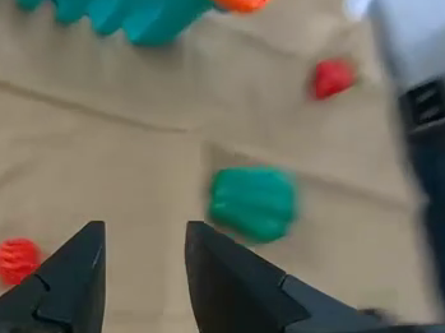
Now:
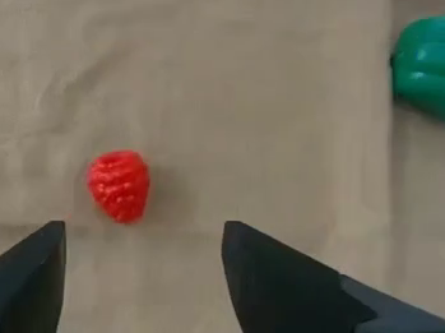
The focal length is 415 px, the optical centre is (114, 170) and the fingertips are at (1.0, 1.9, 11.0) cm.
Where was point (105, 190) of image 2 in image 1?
[7, 266]
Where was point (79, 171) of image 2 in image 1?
out of view
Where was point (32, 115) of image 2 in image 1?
out of view
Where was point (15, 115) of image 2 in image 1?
out of view
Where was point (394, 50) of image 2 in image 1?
[211, 186]
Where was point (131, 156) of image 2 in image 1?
[29, 243]
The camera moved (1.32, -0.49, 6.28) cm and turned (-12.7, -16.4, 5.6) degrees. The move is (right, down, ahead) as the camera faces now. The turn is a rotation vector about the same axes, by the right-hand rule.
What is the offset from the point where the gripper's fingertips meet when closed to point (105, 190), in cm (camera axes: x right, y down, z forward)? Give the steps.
Same point in image 1: (7, 266)
Lens distortion: small
Corrected for the turn = (7, 266) rotated by (12.7, 16.4, -5.6) degrees = (134, 174)
Shift in x = 134 - 105 = 29 px
Pixels from centre = 134 - 114 = 20 px
Depth = (focal length * move right - pixels from centre * move ahead) / shift = (415 * 1.32 - 20 * 6.28) / 29 = (547.8 - 125.6) / 29 = 422.2 / 29 = 14.6 cm
Right of the camera = (x - centre x) * depth / focal length = (105 - 114) * 14.6 / 415 = -0.3 cm
Down from the camera = (y - centre y) * depth / focal length = (190 - 170) * 14.6 / 415 = 0.7 cm
From the fingertips = (right, down, depth) - fingertips = (-0.3, 0.7, 14.6) - (1.0, 1.9, 11.0) = (-1.3, -1.2, 3.6) cm
Between the fingers? no
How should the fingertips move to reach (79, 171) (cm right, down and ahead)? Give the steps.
Same point in image 1: out of view, so can't triangulate
Depth ≈ 16.0 cm
Right of the camera = (x - centre x) * depth / focal length = (79 - 114) * 16.0 / 415 = -1.3 cm
Down from the camera = (y - centre y) * depth / focal length = (171 - 170) * 16.0 / 415 = 0.0 cm
From the fingertips = (right, down, depth) - fingertips = (-1.3, 0.0, 16.0) - (1.0, 1.9, 11.0) = (-2.3, -1.9, 5.0) cm
Between the fingers? no
